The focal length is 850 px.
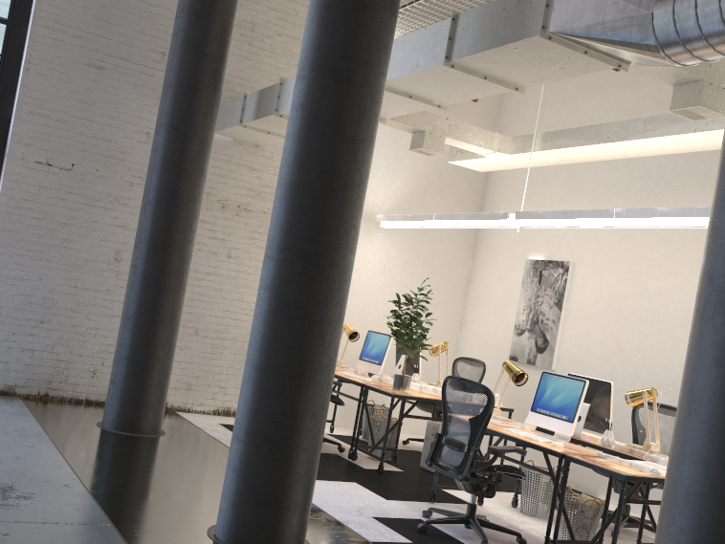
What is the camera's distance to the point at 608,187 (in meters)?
8.96

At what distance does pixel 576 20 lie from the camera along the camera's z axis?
14.1 feet

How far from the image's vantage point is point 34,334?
27.2 feet

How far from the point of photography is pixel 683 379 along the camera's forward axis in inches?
91.8

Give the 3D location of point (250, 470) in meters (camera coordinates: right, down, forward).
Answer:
(-0.63, 1.11, 4.69)

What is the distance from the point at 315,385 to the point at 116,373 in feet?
10.8

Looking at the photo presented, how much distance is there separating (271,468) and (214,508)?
0.97m

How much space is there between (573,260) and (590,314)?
676 mm

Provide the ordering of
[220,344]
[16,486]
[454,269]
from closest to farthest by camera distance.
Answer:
[16,486] → [220,344] → [454,269]

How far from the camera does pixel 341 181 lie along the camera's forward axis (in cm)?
477

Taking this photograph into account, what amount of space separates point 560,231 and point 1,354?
5.98 meters

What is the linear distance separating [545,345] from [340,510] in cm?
407

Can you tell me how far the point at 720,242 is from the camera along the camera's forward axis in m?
2.25

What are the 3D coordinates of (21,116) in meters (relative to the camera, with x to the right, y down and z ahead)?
(-3.28, -1.50, 8.14)

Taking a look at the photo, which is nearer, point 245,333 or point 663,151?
point 663,151

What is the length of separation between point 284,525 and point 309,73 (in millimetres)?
2551

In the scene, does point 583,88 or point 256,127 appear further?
point 583,88

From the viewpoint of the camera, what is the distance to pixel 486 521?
590 centimetres

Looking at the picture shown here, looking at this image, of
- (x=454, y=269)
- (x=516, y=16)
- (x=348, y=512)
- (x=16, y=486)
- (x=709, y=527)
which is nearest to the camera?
(x=709, y=527)

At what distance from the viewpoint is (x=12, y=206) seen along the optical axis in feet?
26.7

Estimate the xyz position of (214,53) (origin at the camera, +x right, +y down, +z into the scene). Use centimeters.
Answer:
(-132, -195, 758)

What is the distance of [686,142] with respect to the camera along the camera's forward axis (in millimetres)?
6493
